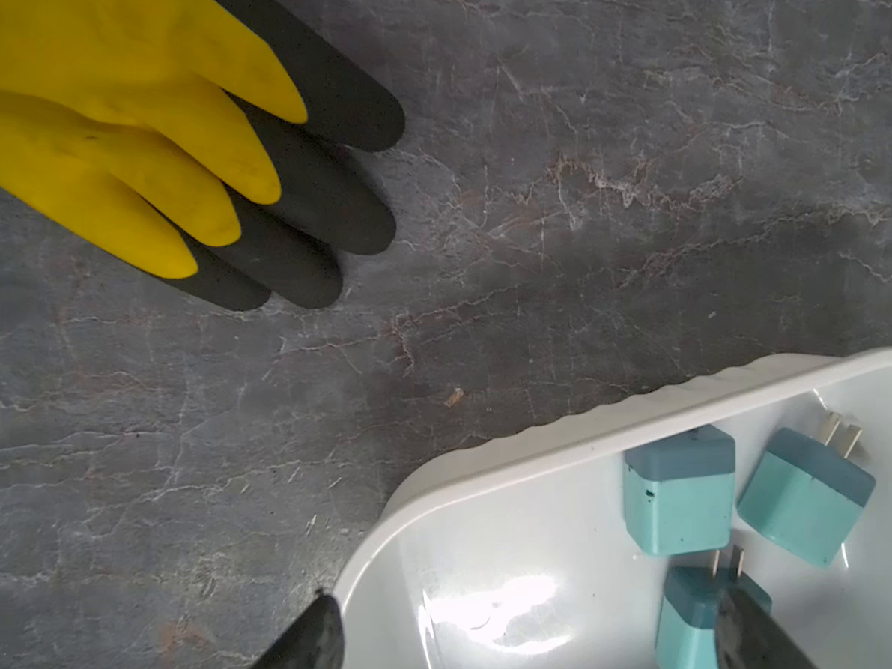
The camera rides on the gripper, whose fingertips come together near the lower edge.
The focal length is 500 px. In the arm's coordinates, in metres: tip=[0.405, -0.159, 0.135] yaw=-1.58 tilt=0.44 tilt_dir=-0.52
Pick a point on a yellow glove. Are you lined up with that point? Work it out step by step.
Yellow glove: pixel (34, 41)
Going straight down, the gripper lands at: (458, 460)
Offset right in the image ≈ -0.125 m
Offset up in the image ≈ 0.134 m
Image right, in the arm's axes = (cos(yaw), sin(yaw)) = (cos(-1.58), sin(-1.58)) = (-0.009, -1.000)
Image up, in the arm's axes = (-sin(yaw), cos(yaw)) = (1.000, -0.009)
Move = offset right * image right + offset up * image up = -0.125 * (-0.009, -1.000) + 0.134 * (1.000, -0.009) = (0.135, 0.124) m
Goal = tip + move = (0.405, -0.159) + (0.135, 0.124) = (0.540, -0.035) m
Length of the move = sqrt(0.135^2 + 0.124^2) = 0.183 m
Lined up (within 0.02 m)? 0.183 >= 0.02, so no
